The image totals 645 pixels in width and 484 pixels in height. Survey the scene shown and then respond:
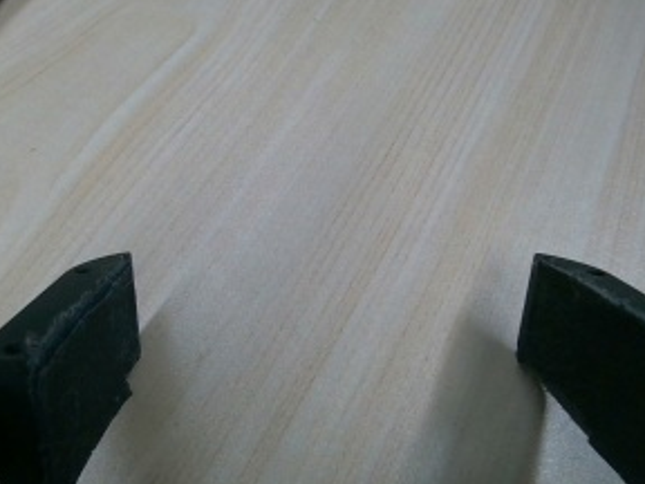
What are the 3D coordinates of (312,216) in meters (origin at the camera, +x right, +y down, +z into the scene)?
(-0.003, -0.006, 0.119)

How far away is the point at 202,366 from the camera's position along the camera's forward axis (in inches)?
3.91

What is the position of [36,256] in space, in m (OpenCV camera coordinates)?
(-0.067, 0.003, 0.108)

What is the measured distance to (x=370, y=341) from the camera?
10.5 cm

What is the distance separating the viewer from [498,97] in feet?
0.471

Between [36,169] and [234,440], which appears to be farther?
[36,169]

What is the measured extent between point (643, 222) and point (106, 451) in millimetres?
133

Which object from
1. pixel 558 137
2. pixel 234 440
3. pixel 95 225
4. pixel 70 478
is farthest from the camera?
pixel 558 137

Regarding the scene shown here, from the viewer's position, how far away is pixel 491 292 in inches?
4.44

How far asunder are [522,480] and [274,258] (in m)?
0.067

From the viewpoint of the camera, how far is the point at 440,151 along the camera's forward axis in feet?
0.433

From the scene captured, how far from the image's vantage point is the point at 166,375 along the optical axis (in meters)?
0.098

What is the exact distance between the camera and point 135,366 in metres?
0.098

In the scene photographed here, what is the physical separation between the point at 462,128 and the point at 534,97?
2.6 cm

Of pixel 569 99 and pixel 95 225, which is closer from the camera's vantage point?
pixel 95 225

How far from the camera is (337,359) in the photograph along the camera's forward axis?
10.2 cm

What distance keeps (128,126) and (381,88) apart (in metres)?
0.072

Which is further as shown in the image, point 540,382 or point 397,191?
point 397,191

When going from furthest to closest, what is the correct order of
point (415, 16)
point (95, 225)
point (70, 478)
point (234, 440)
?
point (415, 16) → point (95, 225) → point (234, 440) → point (70, 478)

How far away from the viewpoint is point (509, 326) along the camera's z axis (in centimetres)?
10.9

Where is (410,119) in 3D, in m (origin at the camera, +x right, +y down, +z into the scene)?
(0.024, -0.034, 0.137)

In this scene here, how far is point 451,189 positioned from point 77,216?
0.094 m

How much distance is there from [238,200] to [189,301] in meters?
0.029
